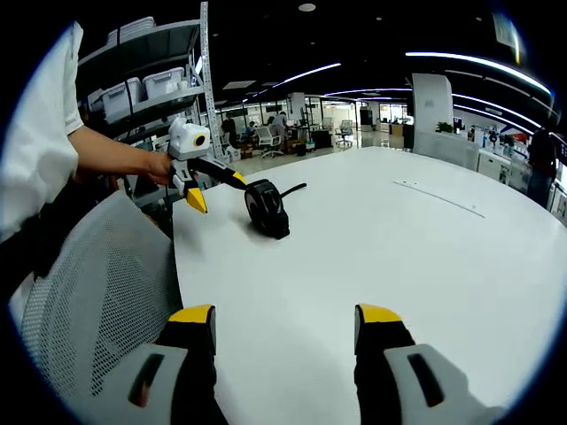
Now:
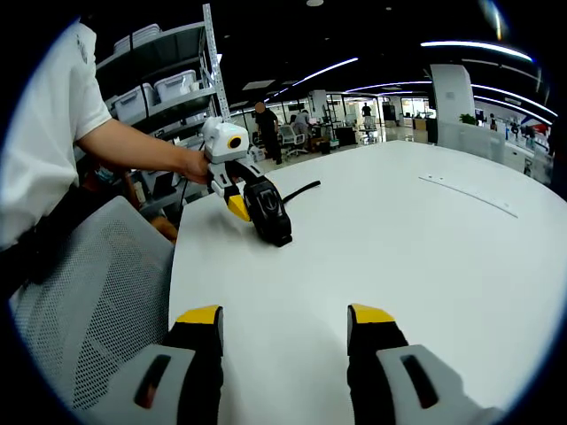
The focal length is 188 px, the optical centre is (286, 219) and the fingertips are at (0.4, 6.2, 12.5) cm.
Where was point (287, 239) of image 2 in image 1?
[286, 233]
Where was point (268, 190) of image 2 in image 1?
[271, 190]
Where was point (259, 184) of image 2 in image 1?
[261, 184]
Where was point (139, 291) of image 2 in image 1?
[146, 286]
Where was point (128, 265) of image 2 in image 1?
[131, 259]
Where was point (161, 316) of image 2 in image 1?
[169, 310]
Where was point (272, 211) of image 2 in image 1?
[274, 207]
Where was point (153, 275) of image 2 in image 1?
[156, 271]
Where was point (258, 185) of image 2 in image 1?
[261, 185]
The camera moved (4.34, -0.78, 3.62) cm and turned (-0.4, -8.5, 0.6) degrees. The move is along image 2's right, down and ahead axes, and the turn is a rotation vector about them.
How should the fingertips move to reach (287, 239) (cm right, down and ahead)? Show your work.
Match in image 1: (286, 233)
Lens distortion: small
Corrected for the turn = (286, 233) rotated by (0.4, 8.5, -0.6) degrees = (314, 232)
Shift in x = 314 - 287 = 27 px
Pixels from centre = 314 - 286 = 28 px
Depth = (focal length × move right - pixels from centre × move ahead) / shift = (188 × 4.34 - 28 × 3.62) / 27 = (815.92 - 101.36) / 27 = 714.56 / 27 = 26.5 cm
Right of the camera ≈ 0.0 cm
Down from the camera ≈ 2.9 cm
From the fingertips = (right, down, depth) - fingertips = (0.0, 2.9, 26.5) - (0.4, 6.2, 12.5) = (-0.4, -3.3, 14.0) cm
Between the fingers? no
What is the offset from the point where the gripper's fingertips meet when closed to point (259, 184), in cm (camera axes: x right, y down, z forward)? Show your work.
Match in image 1: (261, 184)
Lens distortion: small
Corrected for the turn = (261, 184) rotated by (0.4, 8.5, -0.6) degrees = (289, 183)
Shift in x = 289 - 259 = 30 px
Pixels from centre = 289 - 286 = 3 px
Depth = (focal length × move right - pixels from centre × move ahead) / shift = (188 × 4.34 - 3 × 3.62) / 30 = (815.92 - 10.86) / 30 = 805.06 / 30 = 26.8 cm
Right of the camera ≈ -4.0 cm
Down from the camera ≈ -5.0 cm
From the fingertips = (right, down, depth) - fingertips = (-4.0, -5.0, 26.8) - (0.4, 6.2, 12.5) = (-4.4, -11.2, 14.3) cm
Between the fingers? no
